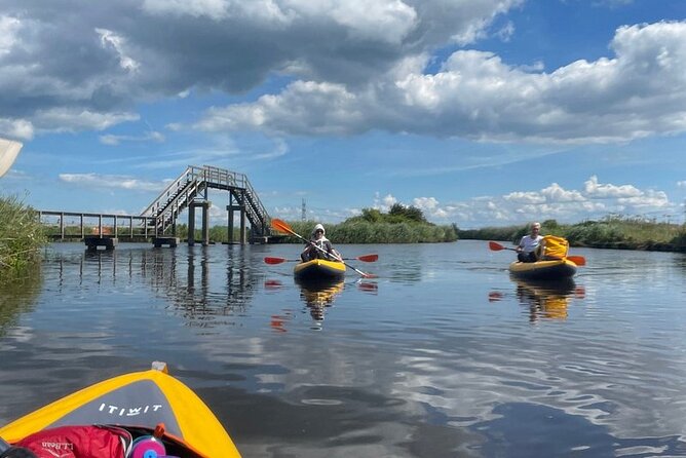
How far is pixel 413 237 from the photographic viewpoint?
59.5 m

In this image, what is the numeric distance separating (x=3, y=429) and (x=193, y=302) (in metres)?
8.76

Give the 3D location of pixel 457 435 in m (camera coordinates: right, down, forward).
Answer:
(0.88, 1.59, 4.48)

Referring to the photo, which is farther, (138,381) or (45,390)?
(45,390)

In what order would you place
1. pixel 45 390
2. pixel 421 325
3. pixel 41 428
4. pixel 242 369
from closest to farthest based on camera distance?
1. pixel 41 428
2. pixel 45 390
3. pixel 242 369
4. pixel 421 325

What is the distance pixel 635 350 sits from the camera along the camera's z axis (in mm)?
7535

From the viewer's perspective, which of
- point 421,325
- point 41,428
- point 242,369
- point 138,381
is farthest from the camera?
point 421,325

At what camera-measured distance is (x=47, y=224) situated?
84.2ft

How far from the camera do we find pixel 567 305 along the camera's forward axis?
12.0 meters

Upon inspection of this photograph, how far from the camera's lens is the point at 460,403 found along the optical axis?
5.27 meters

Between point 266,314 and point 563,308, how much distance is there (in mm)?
5809

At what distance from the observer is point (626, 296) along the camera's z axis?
1379cm

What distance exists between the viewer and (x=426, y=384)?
5871mm

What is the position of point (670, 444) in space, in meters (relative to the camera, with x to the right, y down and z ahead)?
(2.43, 1.60, 4.32)

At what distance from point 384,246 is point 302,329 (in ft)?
127

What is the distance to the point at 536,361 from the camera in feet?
22.5

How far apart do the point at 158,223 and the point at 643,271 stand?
1164 inches

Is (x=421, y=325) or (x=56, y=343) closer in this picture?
(x=56, y=343)

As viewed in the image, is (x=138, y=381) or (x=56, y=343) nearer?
(x=138, y=381)

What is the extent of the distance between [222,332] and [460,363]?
143 inches

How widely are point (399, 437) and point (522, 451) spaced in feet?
2.91

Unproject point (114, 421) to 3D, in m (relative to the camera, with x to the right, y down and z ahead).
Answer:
(-1.39, 1.17, 3.55)

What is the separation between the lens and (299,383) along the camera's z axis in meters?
5.84
